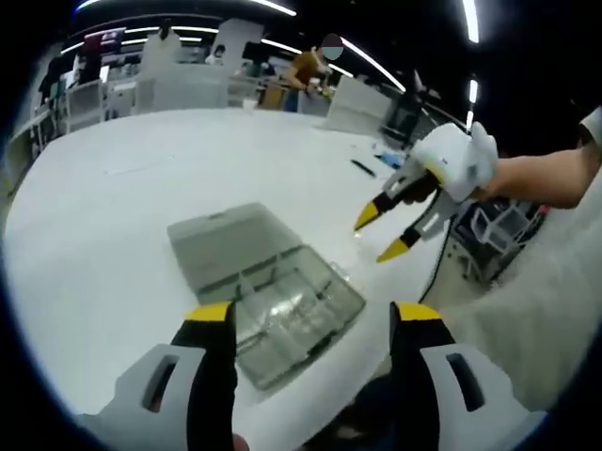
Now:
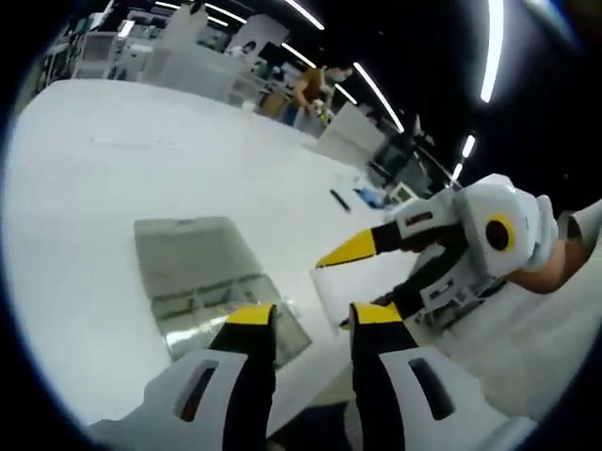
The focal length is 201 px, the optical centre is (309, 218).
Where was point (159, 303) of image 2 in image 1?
[205, 295]
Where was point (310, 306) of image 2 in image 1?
[358, 267]
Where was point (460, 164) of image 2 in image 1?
[470, 112]
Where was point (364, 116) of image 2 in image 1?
[365, 86]
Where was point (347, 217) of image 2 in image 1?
[372, 181]
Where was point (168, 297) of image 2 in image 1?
[213, 286]
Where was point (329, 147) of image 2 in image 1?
[340, 122]
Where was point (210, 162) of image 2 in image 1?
[227, 160]
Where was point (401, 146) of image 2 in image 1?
[409, 106]
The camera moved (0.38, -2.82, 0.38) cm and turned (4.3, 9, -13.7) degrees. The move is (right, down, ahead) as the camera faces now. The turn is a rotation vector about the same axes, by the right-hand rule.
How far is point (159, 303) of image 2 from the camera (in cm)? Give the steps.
Match in image 1: (205, 295)
Lens distortion: too large to triangulate
Depth by eye ≈ 15.2 cm
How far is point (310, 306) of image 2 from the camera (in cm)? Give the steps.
Match in image 1: (358, 267)
Lens distortion: too large to triangulate
Depth by eye ≈ 32.6 cm
